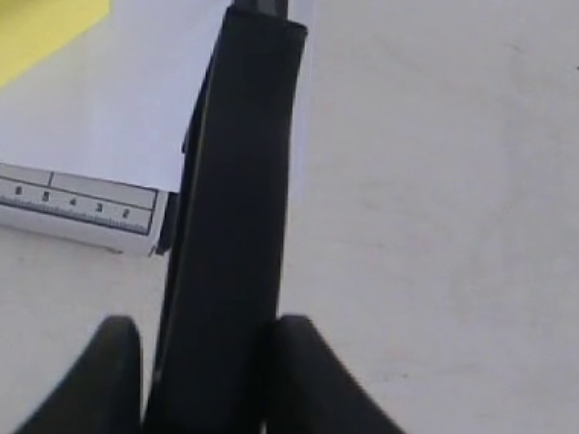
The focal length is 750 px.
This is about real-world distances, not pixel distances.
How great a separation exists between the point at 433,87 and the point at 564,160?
0.068m

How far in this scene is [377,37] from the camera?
1.166 feet

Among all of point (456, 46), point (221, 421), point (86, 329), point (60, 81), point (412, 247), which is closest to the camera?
point (221, 421)

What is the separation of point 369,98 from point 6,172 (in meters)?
0.166

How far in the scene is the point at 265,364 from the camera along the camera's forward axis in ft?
0.383

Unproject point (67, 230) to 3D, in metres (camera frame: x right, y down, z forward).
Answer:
(-0.085, 0.006, 0.284)

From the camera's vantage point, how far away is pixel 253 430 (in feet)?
0.371

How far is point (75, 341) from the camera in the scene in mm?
298

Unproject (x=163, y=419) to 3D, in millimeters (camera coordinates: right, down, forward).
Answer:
(-18, 29, 111)

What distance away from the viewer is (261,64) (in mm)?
152

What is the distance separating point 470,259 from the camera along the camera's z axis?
1.128 feet

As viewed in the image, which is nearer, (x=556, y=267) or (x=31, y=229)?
(x=31, y=229)

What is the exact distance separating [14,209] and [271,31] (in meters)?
0.149

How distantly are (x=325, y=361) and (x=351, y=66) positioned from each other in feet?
0.856

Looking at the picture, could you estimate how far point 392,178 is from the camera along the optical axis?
34.3cm

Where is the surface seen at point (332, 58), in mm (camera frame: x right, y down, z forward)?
(20, -73, 348)

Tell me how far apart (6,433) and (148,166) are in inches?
4.56

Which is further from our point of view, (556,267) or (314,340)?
(556,267)

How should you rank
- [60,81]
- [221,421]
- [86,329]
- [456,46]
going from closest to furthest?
[221,421] < [60,81] < [86,329] < [456,46]

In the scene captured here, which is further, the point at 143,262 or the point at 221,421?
the point at 143,262

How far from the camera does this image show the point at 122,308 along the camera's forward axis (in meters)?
0.305

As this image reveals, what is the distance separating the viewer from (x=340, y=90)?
346 millimetres

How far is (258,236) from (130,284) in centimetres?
19.4
